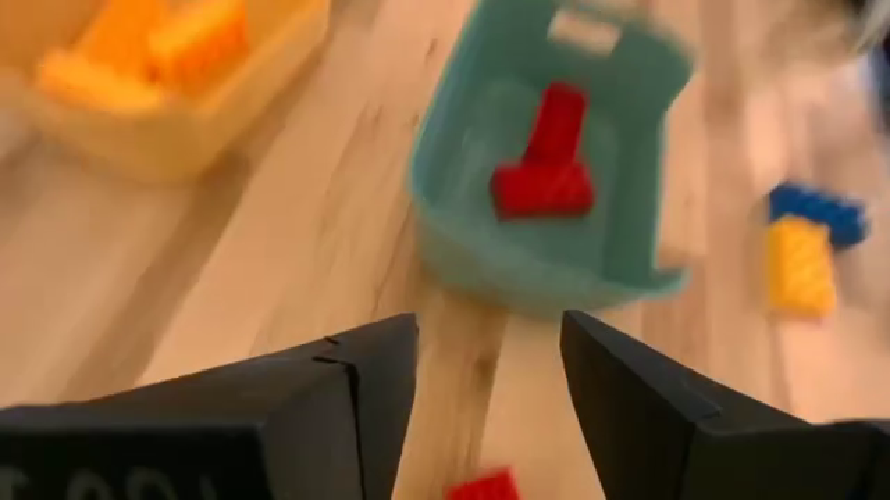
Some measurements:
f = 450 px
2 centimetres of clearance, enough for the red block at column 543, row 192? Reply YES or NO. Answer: NO
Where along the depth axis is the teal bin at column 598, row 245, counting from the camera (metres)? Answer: about 0.302 metres
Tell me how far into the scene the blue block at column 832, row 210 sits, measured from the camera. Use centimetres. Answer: about 34.0 centimetres
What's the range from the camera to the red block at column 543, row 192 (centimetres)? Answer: about 29.1 centimetres
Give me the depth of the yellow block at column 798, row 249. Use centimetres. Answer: about 31.7 centimetres
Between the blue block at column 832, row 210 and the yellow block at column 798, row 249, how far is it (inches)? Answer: about 2.3 inches
